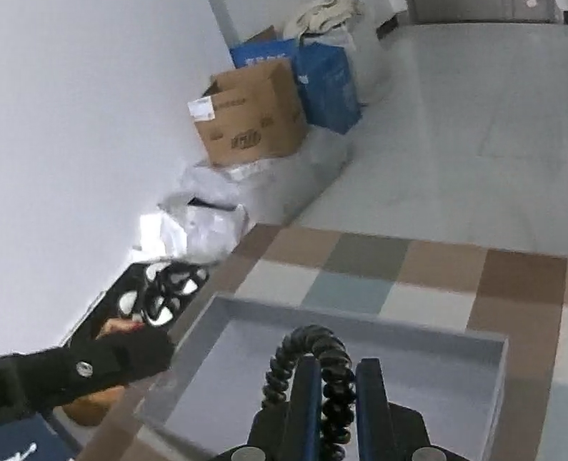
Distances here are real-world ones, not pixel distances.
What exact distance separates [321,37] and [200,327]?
130.3 centimetres

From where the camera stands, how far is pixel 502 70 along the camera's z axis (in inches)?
58.99

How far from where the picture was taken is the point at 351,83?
141.1 cm

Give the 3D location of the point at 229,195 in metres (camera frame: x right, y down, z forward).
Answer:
(-0.146, -0.095, 1.176)

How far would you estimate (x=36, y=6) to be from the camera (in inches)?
31.79

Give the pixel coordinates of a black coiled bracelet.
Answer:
[338,392]

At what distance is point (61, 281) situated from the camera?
98.3 cm

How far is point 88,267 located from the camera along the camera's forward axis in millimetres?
1039

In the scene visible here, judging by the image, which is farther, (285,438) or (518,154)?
(518,154)

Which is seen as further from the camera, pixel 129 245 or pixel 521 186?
pixel 129 245

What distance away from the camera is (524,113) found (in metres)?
1.216

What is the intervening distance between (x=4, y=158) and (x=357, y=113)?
3.633 ft

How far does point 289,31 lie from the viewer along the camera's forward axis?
1405 mm

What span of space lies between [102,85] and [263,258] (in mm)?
849

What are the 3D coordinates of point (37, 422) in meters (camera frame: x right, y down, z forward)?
(-0.519, 0.377, 0.741)

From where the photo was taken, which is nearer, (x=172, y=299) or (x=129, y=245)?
(x=172, y=299)

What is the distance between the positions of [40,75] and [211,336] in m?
0.895

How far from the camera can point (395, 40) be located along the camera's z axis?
211.6cm
